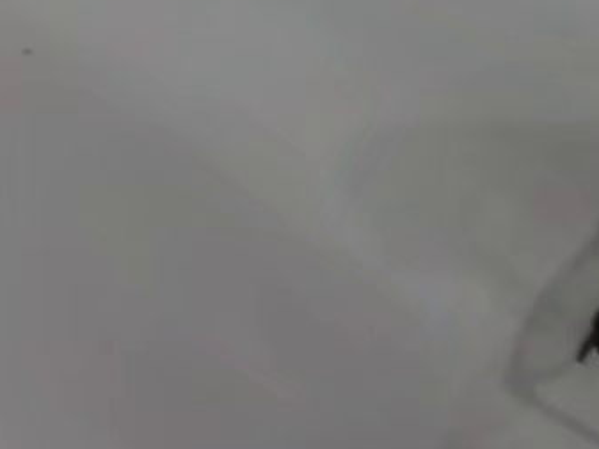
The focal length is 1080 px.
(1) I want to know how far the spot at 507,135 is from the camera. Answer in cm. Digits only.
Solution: 40.3
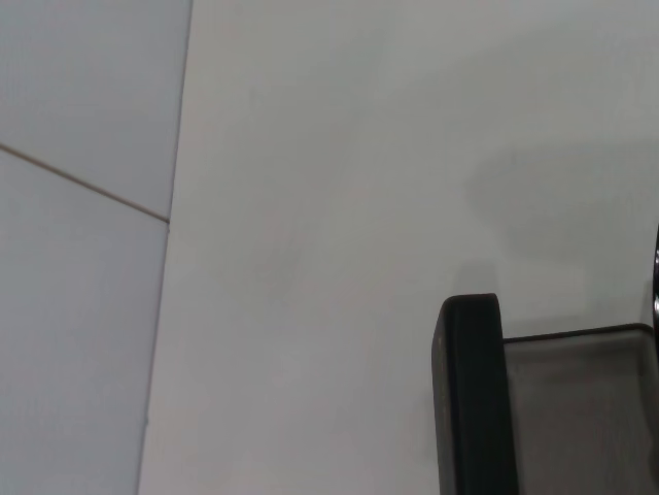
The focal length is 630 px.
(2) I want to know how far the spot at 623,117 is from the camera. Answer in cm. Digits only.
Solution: 28.1
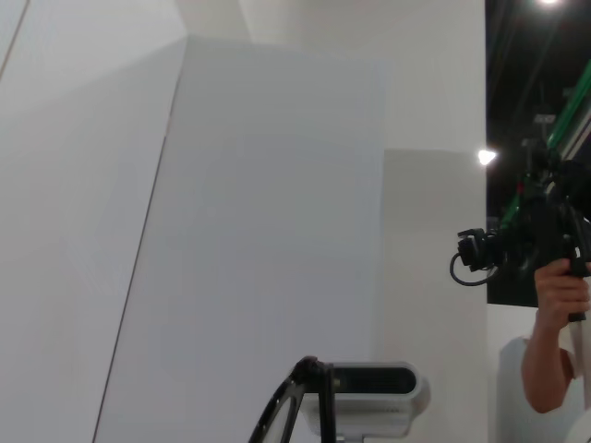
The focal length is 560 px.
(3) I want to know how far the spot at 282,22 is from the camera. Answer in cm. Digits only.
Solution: 195.2
